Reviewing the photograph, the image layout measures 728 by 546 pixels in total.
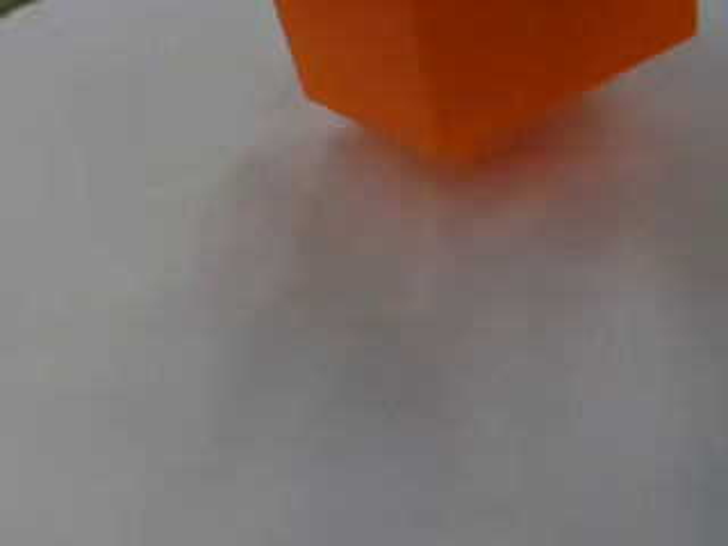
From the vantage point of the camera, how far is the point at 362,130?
0.484m
